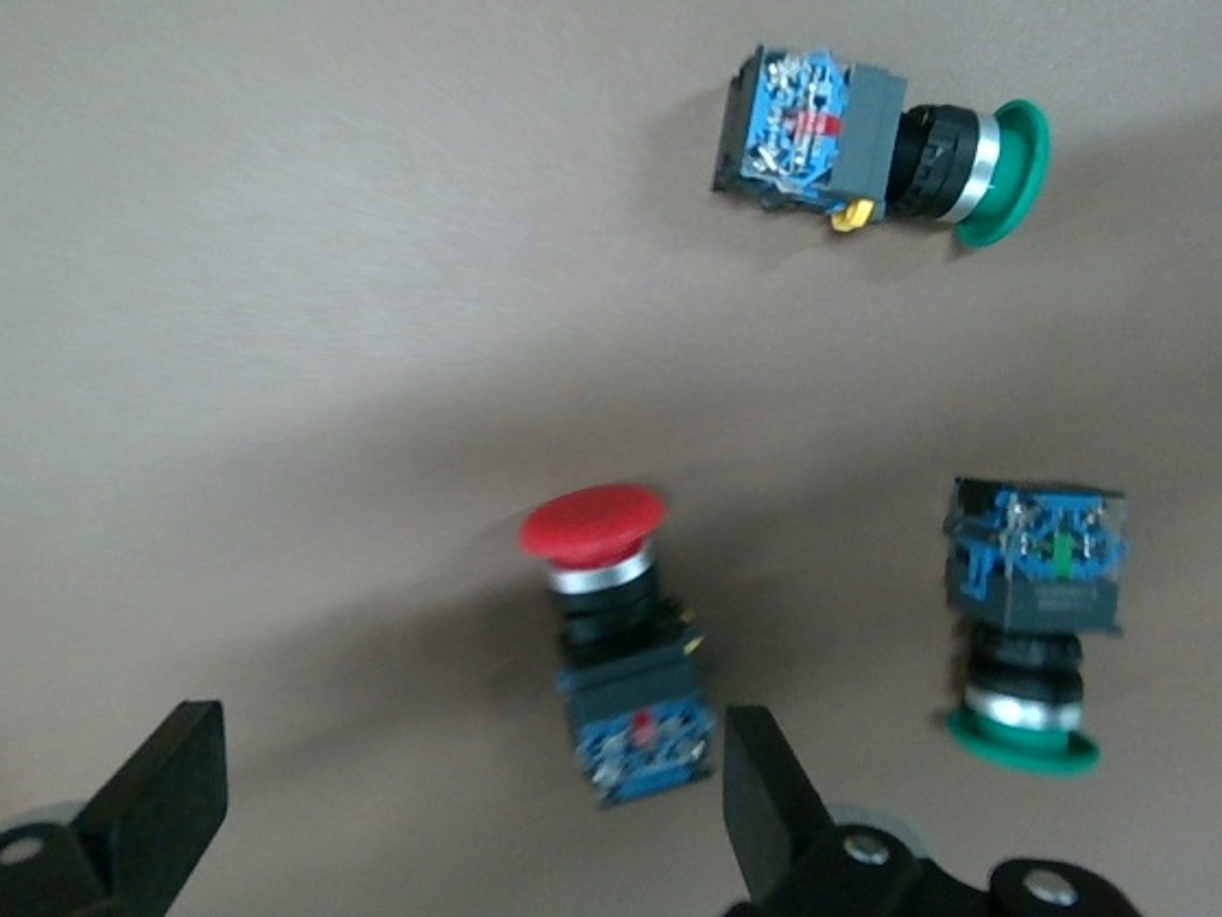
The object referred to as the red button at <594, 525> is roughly 38 millimeters long.
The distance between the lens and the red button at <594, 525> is 218 millimeters.
